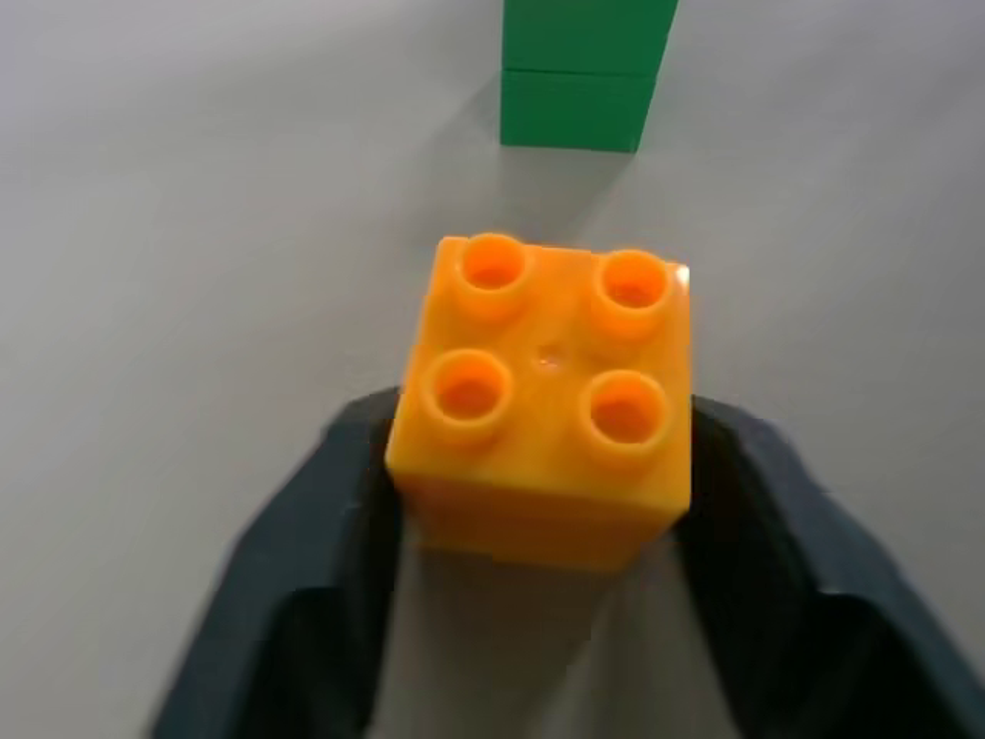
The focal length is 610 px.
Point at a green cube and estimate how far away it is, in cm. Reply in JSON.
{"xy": [551, 108], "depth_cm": 12.8}
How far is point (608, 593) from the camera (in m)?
0.086
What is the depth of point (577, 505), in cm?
7.0
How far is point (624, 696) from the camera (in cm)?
7.9
